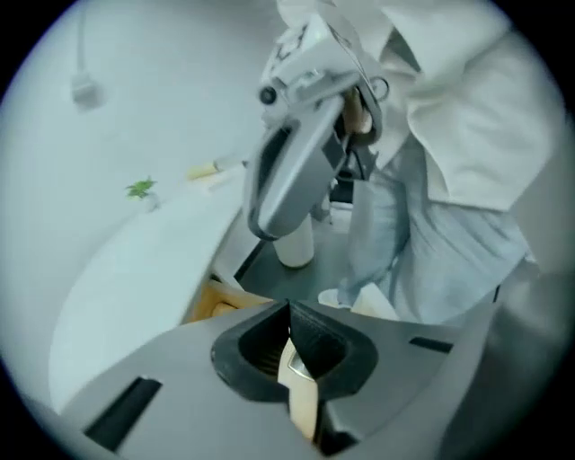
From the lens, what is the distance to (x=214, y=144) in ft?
2.207

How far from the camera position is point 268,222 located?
7.4 cm

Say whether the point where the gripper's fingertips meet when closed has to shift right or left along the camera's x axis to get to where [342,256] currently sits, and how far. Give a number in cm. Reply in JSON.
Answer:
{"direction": "right", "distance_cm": 43.2}

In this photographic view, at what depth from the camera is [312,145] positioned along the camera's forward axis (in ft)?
0.212

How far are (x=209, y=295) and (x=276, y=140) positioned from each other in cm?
30.9

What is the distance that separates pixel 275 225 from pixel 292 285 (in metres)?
0.967

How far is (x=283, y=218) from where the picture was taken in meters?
0.077

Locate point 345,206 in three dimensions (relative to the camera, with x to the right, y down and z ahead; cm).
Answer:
(63.2, -28.2, 141.5)

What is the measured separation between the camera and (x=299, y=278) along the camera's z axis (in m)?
0.981

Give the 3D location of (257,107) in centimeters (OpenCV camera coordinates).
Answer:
(-27.5, -112.0, 94.9)

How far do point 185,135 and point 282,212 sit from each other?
2.711 feet

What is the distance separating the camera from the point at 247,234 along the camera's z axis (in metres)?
1.097

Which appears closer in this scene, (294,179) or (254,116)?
(294,179)

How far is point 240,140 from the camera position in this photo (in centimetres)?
85.5

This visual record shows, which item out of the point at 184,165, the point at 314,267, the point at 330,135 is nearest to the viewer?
the point at 330,135

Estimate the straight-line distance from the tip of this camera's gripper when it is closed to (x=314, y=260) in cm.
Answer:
98.5

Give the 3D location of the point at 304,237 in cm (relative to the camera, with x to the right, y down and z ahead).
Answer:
(10.7, 3.9, 89.3)

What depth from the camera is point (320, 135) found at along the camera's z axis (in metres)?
0.064

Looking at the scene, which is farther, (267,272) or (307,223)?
(267,272)

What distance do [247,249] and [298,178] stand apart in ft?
3.663

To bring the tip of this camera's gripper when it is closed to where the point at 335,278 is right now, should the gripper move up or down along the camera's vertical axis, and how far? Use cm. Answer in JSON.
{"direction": "down", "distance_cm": 29.3}

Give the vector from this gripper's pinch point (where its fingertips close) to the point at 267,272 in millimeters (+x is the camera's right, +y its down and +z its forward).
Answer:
(-174, 275, 942)

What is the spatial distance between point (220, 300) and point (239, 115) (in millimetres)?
1169

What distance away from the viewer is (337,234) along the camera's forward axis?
1189 mm

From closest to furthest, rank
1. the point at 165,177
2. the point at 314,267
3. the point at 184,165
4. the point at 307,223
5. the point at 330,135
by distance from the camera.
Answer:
the point at 330,135 < the point at 165,177 < the point at 184,165 < the point at 307,223 < the point at 314,267

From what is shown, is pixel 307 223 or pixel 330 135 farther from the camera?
pixel 307 223

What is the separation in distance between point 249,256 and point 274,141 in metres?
1.109
